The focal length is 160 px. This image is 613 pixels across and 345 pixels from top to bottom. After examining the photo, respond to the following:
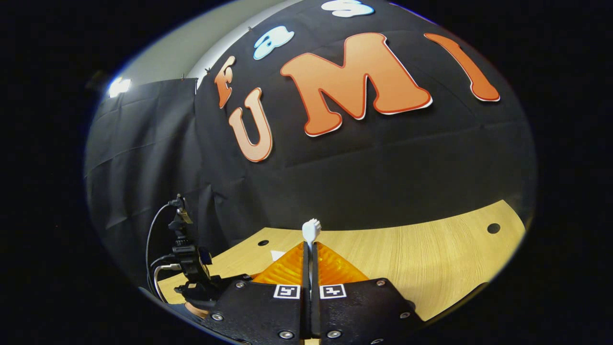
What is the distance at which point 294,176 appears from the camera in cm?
51.7

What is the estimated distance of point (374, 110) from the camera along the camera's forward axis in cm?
30.6

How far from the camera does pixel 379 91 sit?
275 mm

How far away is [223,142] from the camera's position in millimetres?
666

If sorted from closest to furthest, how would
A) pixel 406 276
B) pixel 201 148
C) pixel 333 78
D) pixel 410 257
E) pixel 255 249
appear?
pixel 406 276
pixel 410 257
pixel 333 78
pixel 255 249
pixel 201 148

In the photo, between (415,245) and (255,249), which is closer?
(415,245)

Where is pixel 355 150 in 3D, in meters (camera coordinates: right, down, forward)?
(0.121, -0.077, 0.378)

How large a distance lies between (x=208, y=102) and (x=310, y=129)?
71.5 cm

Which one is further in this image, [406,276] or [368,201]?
[368,201]

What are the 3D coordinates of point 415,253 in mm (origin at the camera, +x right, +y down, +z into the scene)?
(255, 207, 253)

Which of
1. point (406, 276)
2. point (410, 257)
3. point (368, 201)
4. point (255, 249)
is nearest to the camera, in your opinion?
point (406, 276)

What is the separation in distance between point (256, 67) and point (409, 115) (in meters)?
0.572

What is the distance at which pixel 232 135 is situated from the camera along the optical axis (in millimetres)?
630

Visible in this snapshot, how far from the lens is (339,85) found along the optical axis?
0.317 meters

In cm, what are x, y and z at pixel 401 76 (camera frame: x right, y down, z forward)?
(21.4, -26.0, 22.8)

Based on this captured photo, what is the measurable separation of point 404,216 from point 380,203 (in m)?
0.094

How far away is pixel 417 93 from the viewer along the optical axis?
0.228 metres

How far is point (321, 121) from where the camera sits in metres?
0.387

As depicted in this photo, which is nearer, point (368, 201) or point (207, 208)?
point (368, 201)

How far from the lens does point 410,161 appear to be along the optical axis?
31.4 centimetres

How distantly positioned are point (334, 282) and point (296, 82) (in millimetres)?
495

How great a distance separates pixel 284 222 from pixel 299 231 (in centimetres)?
8.4

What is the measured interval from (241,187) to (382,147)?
0.629 metres
